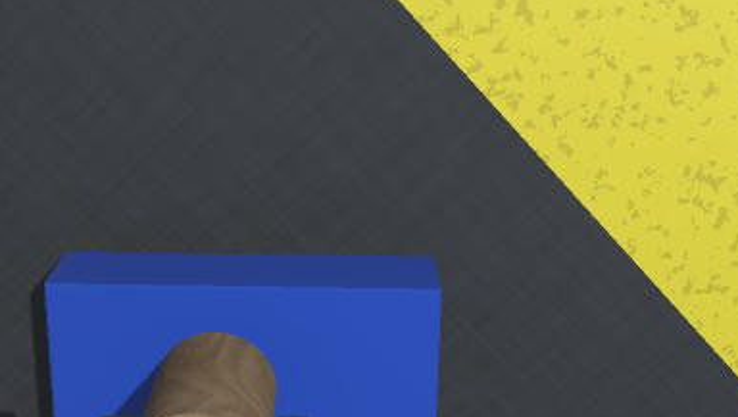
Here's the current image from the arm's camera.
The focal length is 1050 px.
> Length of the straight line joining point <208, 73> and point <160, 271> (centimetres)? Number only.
5.6
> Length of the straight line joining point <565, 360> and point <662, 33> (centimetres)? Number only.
9.8
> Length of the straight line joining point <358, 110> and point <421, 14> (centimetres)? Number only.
3.1
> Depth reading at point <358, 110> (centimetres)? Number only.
29.1
